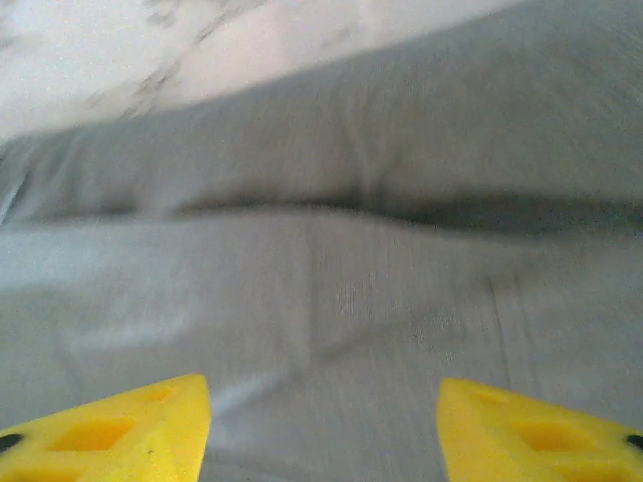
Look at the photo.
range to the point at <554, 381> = 0.12 m
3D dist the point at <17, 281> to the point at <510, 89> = 0.22 m
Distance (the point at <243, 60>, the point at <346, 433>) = 0.14 m
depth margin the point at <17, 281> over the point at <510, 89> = 0.09 m
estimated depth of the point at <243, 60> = 0.11 m
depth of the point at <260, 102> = 0.11 m
